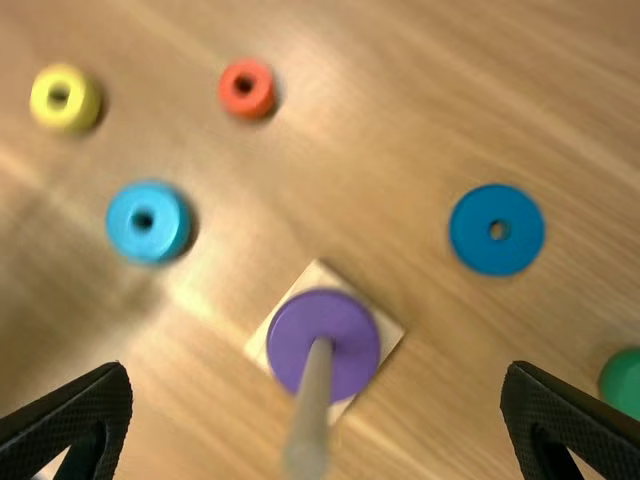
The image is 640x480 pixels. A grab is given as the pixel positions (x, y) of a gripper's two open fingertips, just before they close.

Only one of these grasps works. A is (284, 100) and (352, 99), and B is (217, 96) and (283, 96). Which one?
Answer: B

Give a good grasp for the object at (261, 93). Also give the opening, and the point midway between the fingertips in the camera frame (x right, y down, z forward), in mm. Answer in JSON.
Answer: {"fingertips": [[214, 113], [286, 78]], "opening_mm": 62, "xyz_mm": [-49, -114, 301]}

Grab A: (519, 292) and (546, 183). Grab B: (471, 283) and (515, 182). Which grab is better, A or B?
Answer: B

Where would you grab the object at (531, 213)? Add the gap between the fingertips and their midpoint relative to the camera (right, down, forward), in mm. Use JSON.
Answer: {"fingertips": [[479, 173], [501, 288]], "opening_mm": 88, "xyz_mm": [132, -8, 290]}

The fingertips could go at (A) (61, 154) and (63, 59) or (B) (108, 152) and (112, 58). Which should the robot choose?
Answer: A

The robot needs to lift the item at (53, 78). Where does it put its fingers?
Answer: [[52, 140], [96, 69]]

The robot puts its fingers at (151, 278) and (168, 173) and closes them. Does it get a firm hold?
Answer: Yes

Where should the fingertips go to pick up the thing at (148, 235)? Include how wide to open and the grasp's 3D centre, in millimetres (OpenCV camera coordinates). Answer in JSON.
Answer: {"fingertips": [[143, 276], [165, 173]], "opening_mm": 81, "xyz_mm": [-123, -13, 300]}

